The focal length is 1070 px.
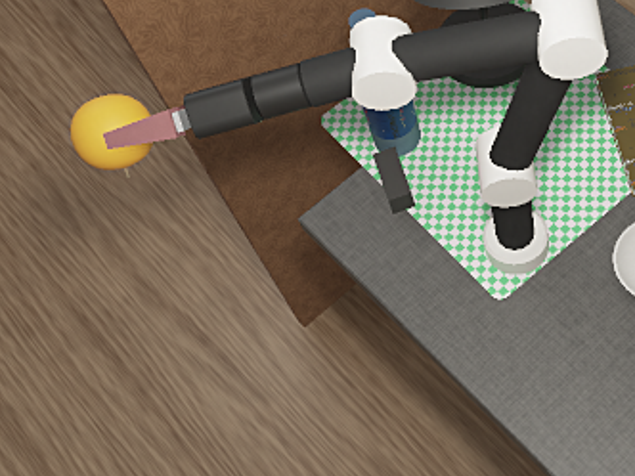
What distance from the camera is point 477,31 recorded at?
0.898 metres

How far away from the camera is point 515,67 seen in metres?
1.326

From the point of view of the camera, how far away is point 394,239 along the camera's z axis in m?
1.272

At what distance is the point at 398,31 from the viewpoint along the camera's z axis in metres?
0.947

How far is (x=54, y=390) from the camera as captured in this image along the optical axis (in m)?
2.222

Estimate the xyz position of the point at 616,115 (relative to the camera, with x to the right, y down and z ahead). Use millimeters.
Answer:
(363, -150, 1261)

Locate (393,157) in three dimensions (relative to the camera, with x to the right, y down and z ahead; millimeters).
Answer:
(91, -97, 1285)

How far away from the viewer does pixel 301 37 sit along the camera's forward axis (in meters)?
1.566

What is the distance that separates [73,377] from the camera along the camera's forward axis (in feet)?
7.304

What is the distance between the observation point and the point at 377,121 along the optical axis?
1.261 meters

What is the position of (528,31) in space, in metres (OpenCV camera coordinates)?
(0.176, -0.174, 0.876)

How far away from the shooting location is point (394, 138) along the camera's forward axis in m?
1.289
